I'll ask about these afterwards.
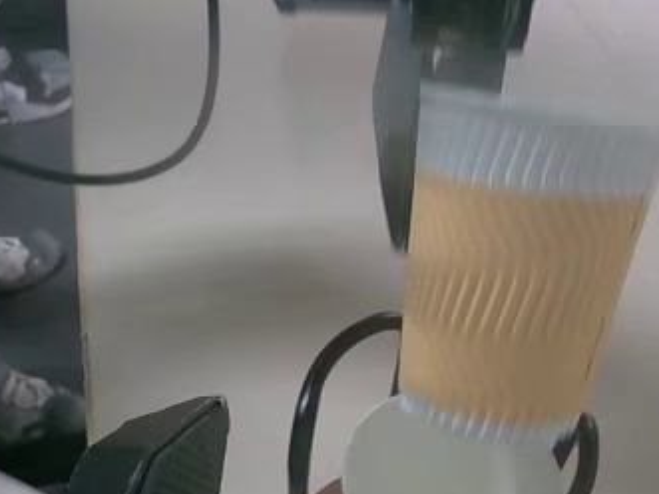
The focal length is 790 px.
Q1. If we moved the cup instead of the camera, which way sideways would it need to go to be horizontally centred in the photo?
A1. Left.

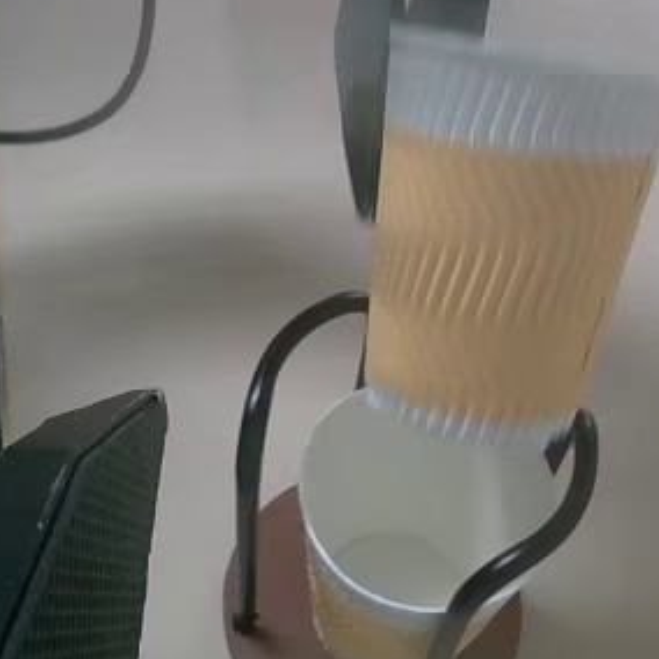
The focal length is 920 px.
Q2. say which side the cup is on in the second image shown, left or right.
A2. Right.

